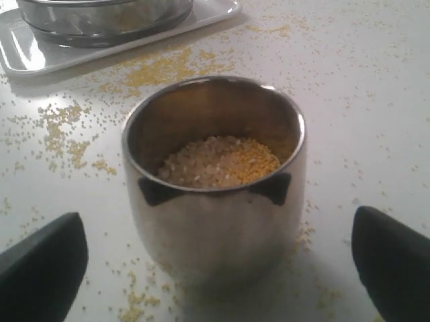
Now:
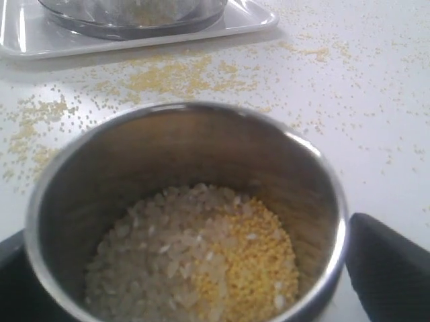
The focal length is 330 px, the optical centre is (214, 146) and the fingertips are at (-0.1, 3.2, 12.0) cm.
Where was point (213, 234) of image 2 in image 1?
[227, 164]
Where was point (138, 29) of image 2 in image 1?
[122, 34]
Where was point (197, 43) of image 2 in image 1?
[176, 38]
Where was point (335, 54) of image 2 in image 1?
[295, 28]
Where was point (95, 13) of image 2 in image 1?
[83, 27]
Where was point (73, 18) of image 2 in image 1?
[62, 33]
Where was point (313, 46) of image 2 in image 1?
[275, 24]
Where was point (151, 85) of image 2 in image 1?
[146, 80]
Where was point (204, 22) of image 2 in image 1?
[178, 19]
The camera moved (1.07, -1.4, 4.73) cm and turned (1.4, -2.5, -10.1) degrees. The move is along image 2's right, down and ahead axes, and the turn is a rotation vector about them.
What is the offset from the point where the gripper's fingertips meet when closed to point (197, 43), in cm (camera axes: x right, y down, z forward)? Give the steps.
In image 1: (176, 38)
Lens distortion: small
Corrected for the turn = (176, 38) rotated by (-1.4, 2.5, 10.1) degrees = (209, 43)
Shift in x = 209 − 197 = 12 px
Pixels from centre = 209 − 214 = -5 px
Depth = (focal length × move right − pixels from centre × move ahead) / shift = (330 × 1.07 − (-5) × 4.73) / 12 = (353.1 − (-23.65)) / 12 = 376.75 / 12 = 31.4 cm
Right of the camera = (x − centre x) × depth / focal length = (197 − 214) × 31.4 / 330 = -1.6 cm
Down from the camera = (y − centre y) × depth / focal length = (43 − 146) × 31.4 / 330 = -9.8 cm
Offset = (right, down, depth) − fingertips = (-1.6, -9.8, 31.4) − (-0.1, 3.2, 12.0) = (-1.5, -13.0, 19.4) cm
Between the fingers? no
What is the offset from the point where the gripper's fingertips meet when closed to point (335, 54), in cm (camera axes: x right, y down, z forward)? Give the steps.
In image 1: (295, 28)
Lens distortion: small
Corrected for the turn = (295, 28) rotated by (-1.4, 2.5, 10.1) degrees = (329, 53)
Shift in x = 329 − 335 = -6 px, too small to triangulate
Depth ≈ 31.4 cm
Right of the camera = (x − centre x) × depth / focal length = (335 − 214) × 31.4 / 330 = 11.5 cm
Down from the camera = (y − centre y) × depth / focal length = (54 − 146) × 31.4 / 330 = -8.8 cm
Offset = (right, down, depth) − fingertips = (11.5, -8.8, 31.4) − (-0.1, 3.2, 12.0) = (11.6, -12.0, 19.4) cm
Between the fingers? no
